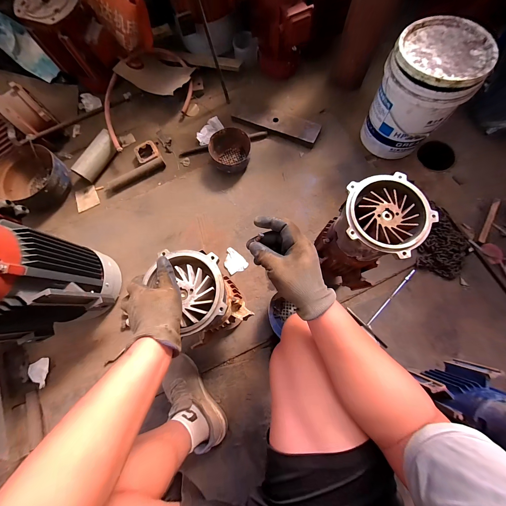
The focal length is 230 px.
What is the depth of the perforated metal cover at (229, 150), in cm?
96.1
